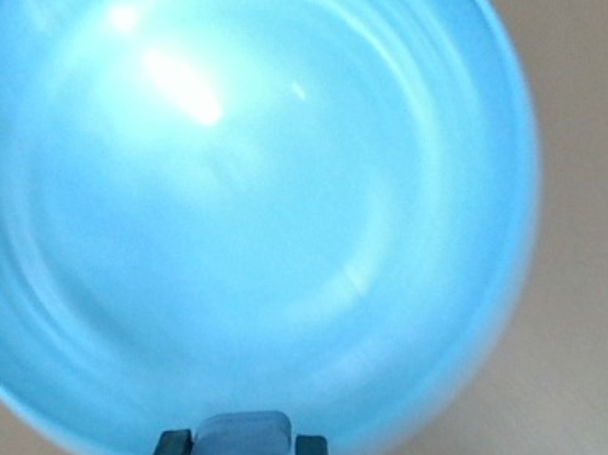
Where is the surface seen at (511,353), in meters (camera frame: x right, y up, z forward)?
(0.077, -0.047, 0.246)

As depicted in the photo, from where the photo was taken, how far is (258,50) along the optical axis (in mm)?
226

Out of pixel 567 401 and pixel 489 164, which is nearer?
pixel 489 164

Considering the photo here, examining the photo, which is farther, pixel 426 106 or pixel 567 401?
pixel 567 401

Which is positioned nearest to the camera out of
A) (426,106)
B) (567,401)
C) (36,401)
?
(36,401)

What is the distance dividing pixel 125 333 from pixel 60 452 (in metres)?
0.051

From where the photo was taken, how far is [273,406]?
229 millimetres

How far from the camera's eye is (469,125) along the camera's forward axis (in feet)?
0.741

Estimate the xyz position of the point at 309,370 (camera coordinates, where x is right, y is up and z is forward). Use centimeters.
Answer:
(0.2, -5.0, 23.1)

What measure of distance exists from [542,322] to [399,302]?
0.058m

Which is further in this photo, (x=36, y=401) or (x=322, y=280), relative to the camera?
(x=322, y=280)

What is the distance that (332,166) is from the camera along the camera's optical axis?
0.759ft

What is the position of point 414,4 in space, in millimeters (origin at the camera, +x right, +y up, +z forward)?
(37, 74, 222)

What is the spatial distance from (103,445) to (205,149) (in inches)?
4.09

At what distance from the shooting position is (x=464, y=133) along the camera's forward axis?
227 mm

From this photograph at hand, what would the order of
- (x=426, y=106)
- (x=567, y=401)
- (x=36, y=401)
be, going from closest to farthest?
(x=36, y=401), (x=426, y=106), (x=567, y=401)

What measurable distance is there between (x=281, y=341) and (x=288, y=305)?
0.51 inches

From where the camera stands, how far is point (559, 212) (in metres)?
0.246

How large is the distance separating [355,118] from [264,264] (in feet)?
0.196

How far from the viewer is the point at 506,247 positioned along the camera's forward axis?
0.722 feet

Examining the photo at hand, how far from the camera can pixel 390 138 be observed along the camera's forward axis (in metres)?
0.232

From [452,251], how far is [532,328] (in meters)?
0.048

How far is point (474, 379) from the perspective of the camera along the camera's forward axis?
0.245 meters
